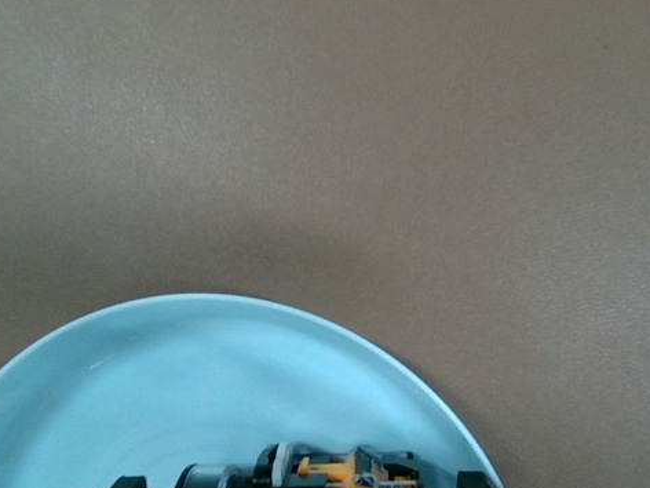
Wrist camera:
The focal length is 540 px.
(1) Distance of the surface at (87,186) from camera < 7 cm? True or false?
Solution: false
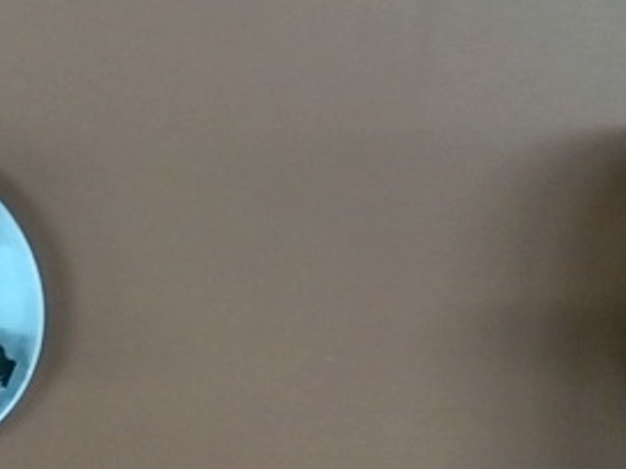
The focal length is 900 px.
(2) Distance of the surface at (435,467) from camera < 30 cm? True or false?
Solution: false
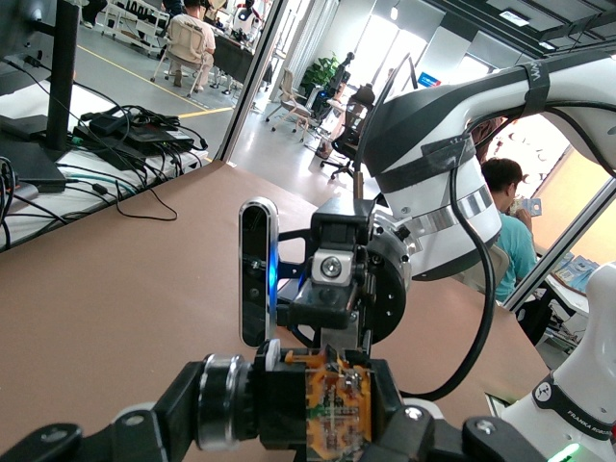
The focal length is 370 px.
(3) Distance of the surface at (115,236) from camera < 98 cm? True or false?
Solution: true
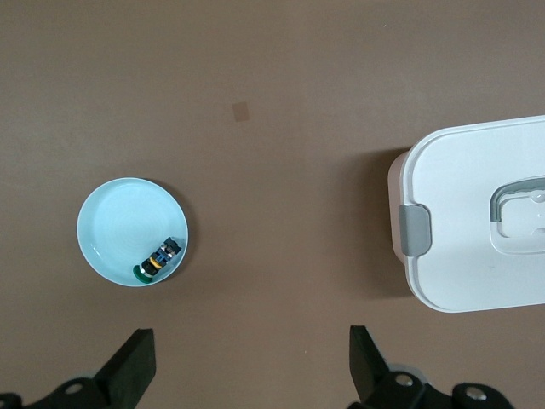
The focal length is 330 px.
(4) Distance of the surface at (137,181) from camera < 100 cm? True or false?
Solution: true
